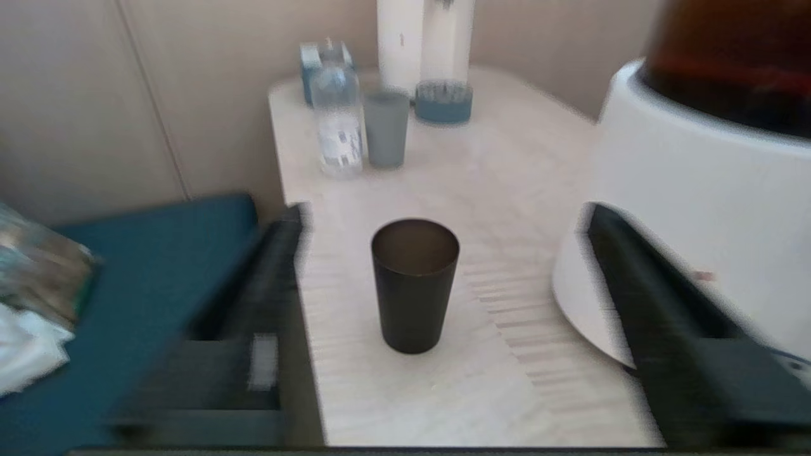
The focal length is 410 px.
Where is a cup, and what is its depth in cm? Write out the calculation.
Pixel: (415, 246)
Edges: (393, 348), (421, 219)
Apparent size = √((421 - 393)² + (348 - 219)²) = 132 px
True size ≈ 12.5 cm
Distance = focal length · true size / apparent size = 410 · 12.5 / 132 = 38.8 cm
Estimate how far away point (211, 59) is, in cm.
101.3
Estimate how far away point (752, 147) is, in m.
0.244
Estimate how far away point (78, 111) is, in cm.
97.2
